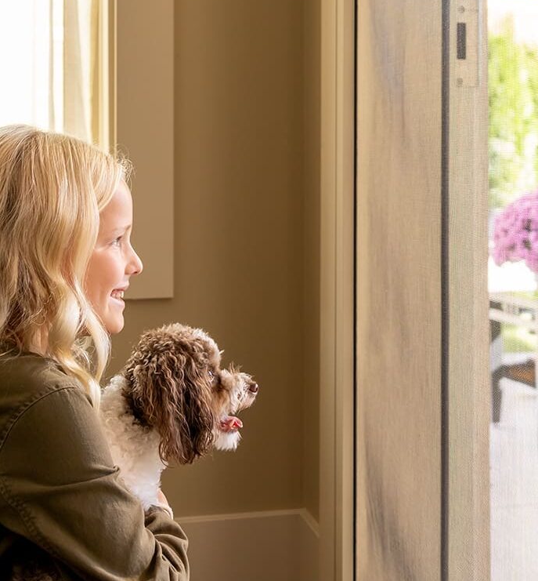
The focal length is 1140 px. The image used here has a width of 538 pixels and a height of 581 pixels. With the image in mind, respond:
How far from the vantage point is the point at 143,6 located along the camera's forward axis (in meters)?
2.46

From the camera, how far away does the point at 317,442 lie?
2476mm

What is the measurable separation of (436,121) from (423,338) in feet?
1.05

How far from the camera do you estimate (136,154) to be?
2457mm

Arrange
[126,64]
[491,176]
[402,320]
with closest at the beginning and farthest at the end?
[491,176], [402,320], [126,64]

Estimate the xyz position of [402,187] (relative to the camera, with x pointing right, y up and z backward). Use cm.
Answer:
(21, 16, -180)

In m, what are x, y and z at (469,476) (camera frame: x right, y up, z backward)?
(0.27, -0.25, -1.52)

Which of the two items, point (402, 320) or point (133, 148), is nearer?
point (402, 320)

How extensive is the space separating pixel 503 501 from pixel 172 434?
1.40 ft

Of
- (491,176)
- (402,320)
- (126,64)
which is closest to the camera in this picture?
(491,176)

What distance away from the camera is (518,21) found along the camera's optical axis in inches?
51.8

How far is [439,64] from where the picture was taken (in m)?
1.60

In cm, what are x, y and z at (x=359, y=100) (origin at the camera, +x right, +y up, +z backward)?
(16, 34, -210)

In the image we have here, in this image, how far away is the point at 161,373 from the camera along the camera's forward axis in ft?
4.76

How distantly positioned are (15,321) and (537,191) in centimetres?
67

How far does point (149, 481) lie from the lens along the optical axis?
59.0 inches

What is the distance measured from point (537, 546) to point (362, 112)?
101cm

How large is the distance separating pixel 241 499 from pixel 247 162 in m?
0.76

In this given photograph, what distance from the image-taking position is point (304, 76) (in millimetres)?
2556

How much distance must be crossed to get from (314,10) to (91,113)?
520 millimetres

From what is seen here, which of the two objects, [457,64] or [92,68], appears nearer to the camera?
[457,64]

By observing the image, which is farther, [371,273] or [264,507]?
[264,507]

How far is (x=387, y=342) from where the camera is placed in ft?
6.28
